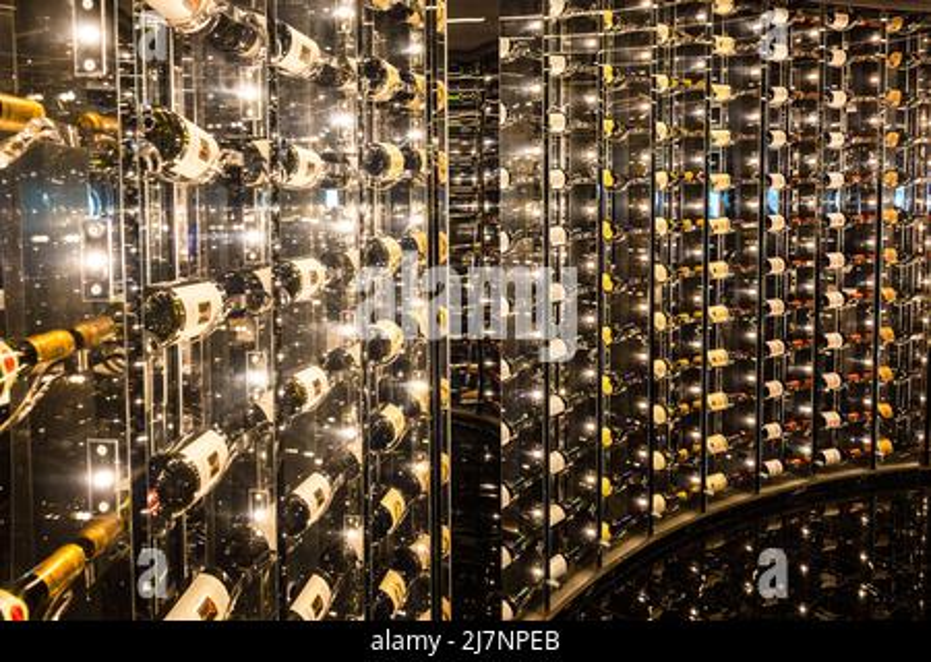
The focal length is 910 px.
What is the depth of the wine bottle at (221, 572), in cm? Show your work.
Endpoints: (249, 523), (178, 620)
Physical span ≈ 27.5 cm
Apparent span = √((249 - 178)² + (620 - 523)²) = 120 px
Distance from the camera = focal length · physical span / apparent span = 910 · 27.5 / 120 = 208.5 cm
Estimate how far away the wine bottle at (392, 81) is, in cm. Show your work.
Endpoints: (360, 77), (425, 90)
Physical span ≈ 21.9 cm
Apparent span = √((425 - 360)² + (90 - 77)²) = 66 px
Distance from the camera = focal length · physical span / apparent span = 910 · 21.9 / 66 = 302.0 cm
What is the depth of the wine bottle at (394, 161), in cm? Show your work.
Endpoints: (362, 164), (426, 164)
Physical span ≈ 21.0 cm
Apparent span = 426 - 362 = 64 px
Distance from the camera = focal length · physical span / apparent span = 910 · 21.0 / 64 = 298.6 cm
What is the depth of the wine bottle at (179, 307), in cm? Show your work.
Endpoints: (143, 311), (225, 311)
Physical span ≈ 15.7 cm
Apparent span = 225 - 143 = 82 px
Distance from the camera = focal length · physical span / apparent span = 910 · 15.7 / 82 = 174.2 cm
